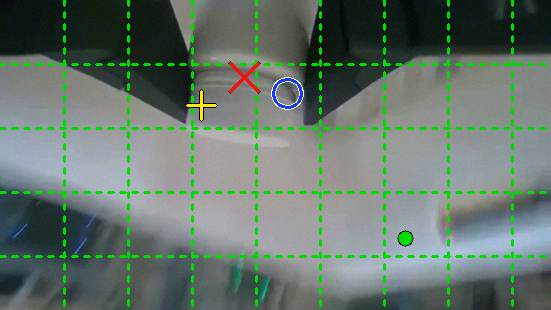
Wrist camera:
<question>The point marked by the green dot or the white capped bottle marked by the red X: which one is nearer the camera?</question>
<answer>the white capped bottle marked by the red X</answer>
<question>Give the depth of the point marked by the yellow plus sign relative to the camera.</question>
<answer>3.4 in</answer>
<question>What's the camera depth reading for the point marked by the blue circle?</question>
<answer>3.5 in</answer>
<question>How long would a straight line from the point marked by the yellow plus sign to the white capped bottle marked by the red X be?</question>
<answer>0.6 in</answer>
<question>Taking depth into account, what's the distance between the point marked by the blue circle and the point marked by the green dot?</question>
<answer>8.4 in</answer>
